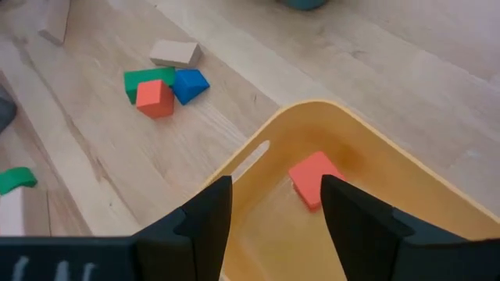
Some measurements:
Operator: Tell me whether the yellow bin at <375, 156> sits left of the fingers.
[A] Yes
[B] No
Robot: [B]
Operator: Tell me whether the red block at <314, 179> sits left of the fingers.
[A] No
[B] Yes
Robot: [A]
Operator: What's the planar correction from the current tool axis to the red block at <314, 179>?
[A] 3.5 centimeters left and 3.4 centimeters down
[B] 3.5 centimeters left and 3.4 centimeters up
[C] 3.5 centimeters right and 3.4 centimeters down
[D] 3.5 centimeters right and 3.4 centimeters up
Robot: [C]
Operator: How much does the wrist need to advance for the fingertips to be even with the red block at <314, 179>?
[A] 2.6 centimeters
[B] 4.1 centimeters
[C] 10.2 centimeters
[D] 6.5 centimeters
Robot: [D]
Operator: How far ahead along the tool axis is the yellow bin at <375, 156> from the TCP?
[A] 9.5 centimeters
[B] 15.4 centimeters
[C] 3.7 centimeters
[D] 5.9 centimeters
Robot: [D]
